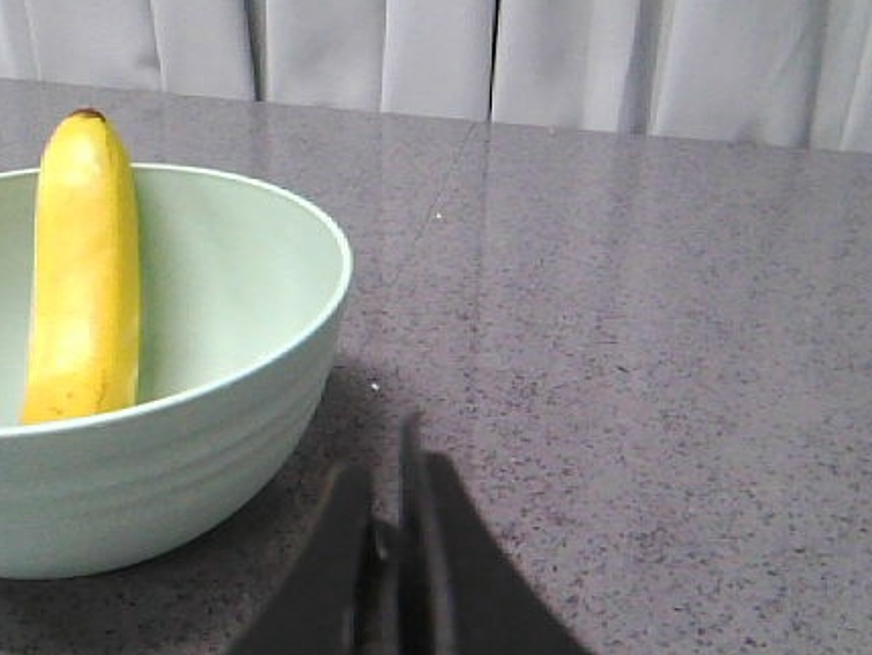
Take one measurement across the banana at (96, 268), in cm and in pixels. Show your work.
True size ≈ 3.9 cm
Edges: (35, 264), (139, 271)
Size in the image = √((139 - 35)² + (271 - 264)²) = 104 px
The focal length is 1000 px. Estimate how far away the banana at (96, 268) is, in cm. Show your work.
Depth = focal length · true size / size in the image = 1000 · 3.9 / 104 = 37.5 cm
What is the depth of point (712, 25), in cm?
73.0
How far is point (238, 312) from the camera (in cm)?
43.1
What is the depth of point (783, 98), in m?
0.745
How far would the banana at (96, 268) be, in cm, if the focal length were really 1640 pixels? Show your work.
Depth = focal length · true size / size in the image = 1640 · 3.9 / 104 = 61.5 cm
